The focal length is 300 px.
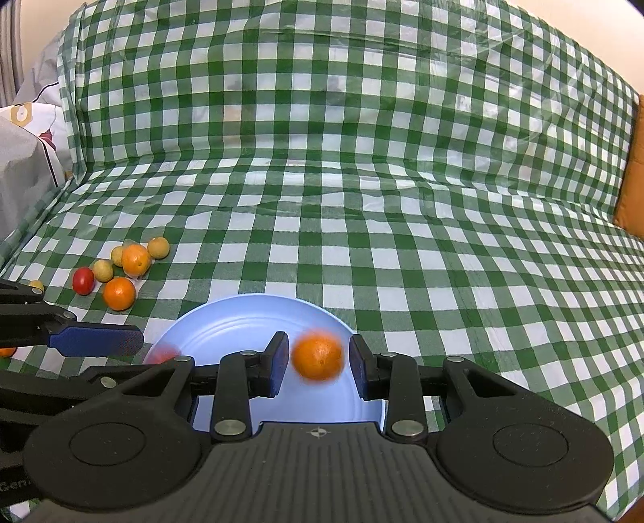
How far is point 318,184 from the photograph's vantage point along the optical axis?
1.514 ft

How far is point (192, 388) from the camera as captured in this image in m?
0.083

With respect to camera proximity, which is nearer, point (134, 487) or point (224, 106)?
point (134, 487)

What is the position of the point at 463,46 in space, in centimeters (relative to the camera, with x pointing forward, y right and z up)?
(39.9, 27.1, 42.1)

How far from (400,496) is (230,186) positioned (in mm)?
476

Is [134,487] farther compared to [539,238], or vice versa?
[539,238]

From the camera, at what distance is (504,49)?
0.390m

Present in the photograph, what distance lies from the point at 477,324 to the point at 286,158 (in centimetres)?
41.6

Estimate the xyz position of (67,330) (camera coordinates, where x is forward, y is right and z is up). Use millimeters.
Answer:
(104, -120, -28)

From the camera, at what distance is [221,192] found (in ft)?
1.455

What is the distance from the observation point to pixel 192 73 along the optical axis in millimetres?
417

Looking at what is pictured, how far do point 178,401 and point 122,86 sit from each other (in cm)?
62.0

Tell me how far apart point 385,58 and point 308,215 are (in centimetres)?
32.8

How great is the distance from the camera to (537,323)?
300 mm

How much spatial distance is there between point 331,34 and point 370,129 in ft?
0.638

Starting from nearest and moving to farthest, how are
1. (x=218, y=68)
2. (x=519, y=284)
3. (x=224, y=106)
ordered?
(x=519, y=284) < (x=218, y=68) < (x=224, y=106)

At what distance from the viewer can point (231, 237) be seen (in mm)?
370

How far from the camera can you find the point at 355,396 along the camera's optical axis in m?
0.235

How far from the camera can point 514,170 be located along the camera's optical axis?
51.9 centimetres

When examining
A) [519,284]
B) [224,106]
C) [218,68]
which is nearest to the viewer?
[519,284]

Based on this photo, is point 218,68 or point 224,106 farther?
point 224,106

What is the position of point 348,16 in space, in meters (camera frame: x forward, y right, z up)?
(0.385, 0.052, 0.444)

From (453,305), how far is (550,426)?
29.4 cm
